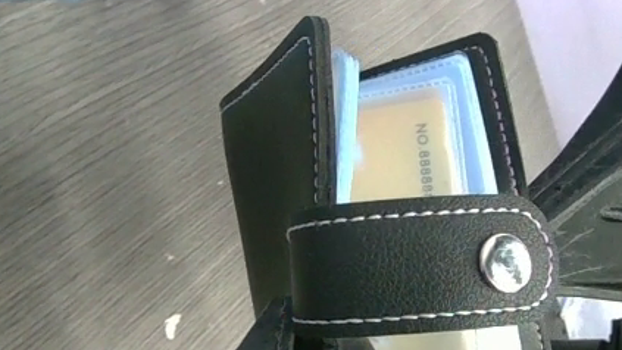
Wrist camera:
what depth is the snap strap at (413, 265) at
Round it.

I'd say 10cm.

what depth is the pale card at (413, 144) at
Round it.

I'd say 17cm.

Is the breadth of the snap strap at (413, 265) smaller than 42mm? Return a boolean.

True

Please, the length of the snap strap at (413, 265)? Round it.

Estimated 4cm.

